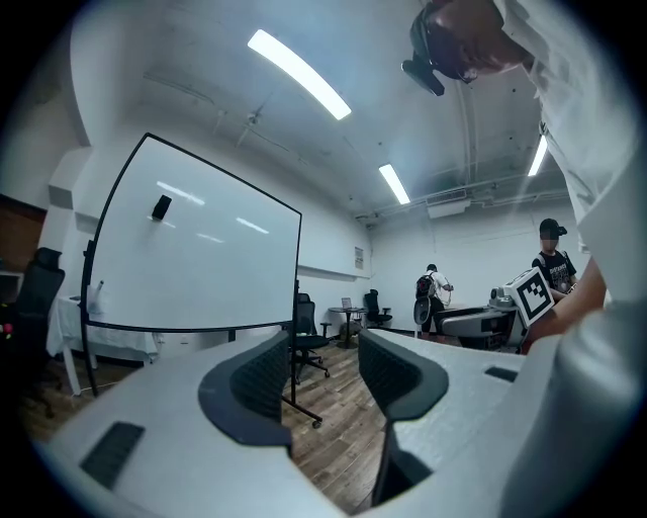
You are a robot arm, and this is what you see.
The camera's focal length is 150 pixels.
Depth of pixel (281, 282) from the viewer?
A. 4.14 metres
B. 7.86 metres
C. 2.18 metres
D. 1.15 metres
D.
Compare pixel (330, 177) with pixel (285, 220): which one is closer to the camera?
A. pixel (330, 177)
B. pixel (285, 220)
B.
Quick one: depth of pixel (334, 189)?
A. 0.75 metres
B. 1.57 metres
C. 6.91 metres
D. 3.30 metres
D.
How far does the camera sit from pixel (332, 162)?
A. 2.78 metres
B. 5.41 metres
A.
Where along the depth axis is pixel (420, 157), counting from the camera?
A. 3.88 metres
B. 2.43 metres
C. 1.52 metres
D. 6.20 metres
B.
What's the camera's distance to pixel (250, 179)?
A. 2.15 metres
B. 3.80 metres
A.
